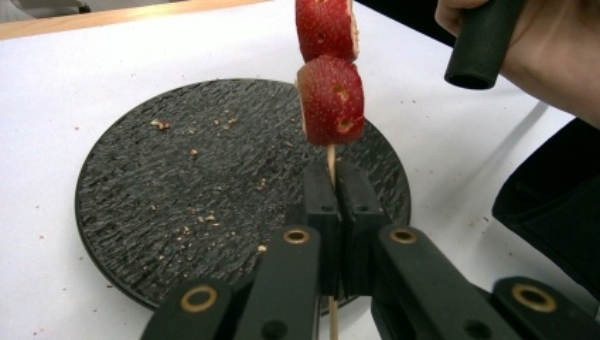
Of the point at (140,179) and the point at (203,135), the one nearer the lens is the point at (140,179).
The range from the camera to the point at (210,159) is 22.0 cm.
Looking through the camera, the point at (147,85) is about 28.7 cm away.
